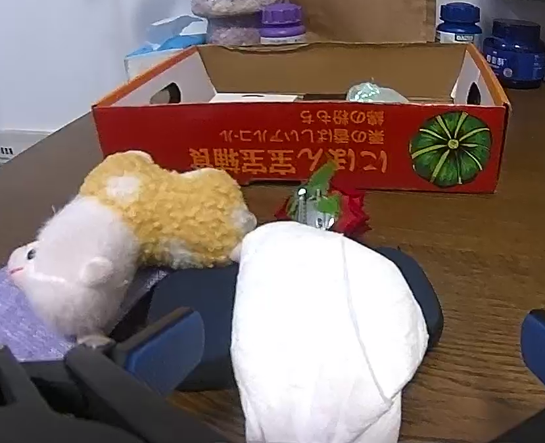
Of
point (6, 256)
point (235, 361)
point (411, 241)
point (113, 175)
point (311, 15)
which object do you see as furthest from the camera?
point (311, 15)

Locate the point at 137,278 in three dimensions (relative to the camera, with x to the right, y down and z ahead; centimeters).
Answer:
(-7.6, 3.1, 26.3)

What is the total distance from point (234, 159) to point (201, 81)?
0.23 m

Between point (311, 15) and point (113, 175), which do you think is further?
point (311, 15)

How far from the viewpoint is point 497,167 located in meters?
0.32

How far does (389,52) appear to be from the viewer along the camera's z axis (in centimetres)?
51.1

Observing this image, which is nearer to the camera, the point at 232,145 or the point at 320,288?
the point at 320,288

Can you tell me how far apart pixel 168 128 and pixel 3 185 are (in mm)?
222

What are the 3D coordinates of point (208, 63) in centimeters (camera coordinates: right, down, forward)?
(-8.2, -19.0, 57.3)

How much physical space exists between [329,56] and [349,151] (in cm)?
23.0

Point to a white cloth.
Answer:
(326, 334)

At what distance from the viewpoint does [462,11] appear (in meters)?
0.56

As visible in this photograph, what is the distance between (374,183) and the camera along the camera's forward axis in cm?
35.6

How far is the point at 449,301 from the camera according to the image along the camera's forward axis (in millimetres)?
249

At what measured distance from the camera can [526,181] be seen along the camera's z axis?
0.35 metres

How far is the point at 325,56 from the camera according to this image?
0.53 m

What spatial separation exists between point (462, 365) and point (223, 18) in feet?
1.88

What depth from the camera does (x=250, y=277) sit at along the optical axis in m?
0.22
